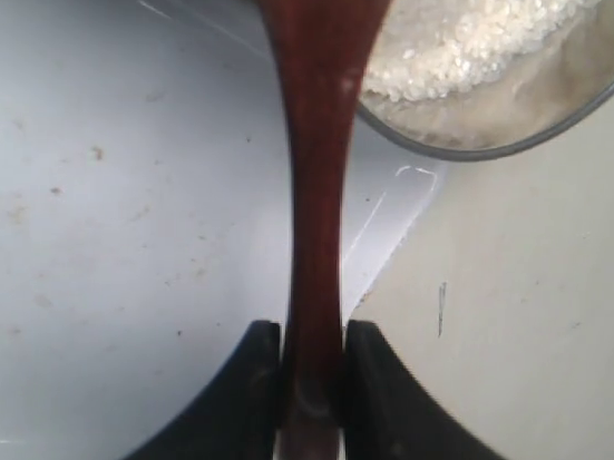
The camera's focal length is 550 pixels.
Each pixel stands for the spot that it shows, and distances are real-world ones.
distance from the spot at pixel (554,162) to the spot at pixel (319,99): 224mm
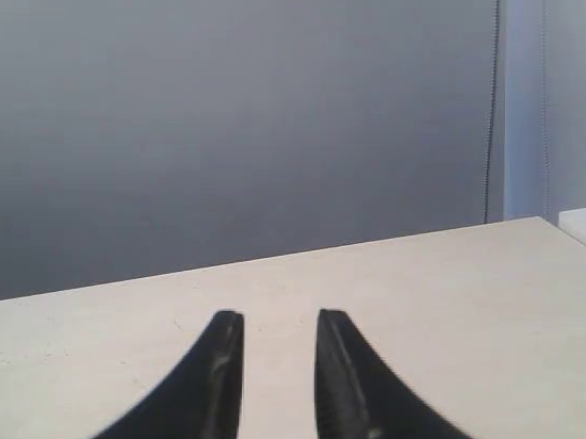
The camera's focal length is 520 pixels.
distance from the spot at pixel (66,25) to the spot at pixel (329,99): 422mm
